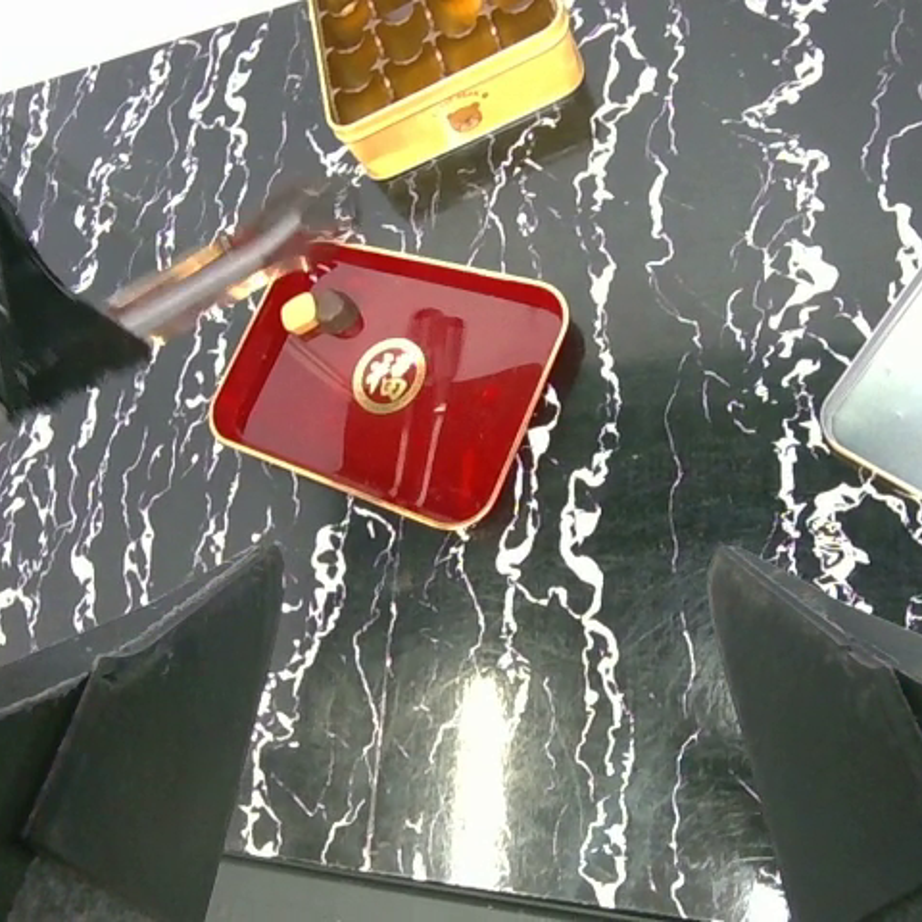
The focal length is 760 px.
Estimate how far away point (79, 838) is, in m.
0.079
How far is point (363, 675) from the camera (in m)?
0.462
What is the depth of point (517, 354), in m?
0.487
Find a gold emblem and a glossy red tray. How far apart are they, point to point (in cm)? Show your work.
Gold emblem: at (388, 375), depth ≈ 51.8 cm
Glossy red tray: at (402, 412), depth ≈ 50.6 cm
Offset across the image ≈ 2.8 cm
Depth offset = 51.8 - 50.6 = 1.2 cm
Total distance = sqrt(offset across the image^2 + depth offset^2) = sqrt(2.8^2 + 1.2^2) = 3.0 cm
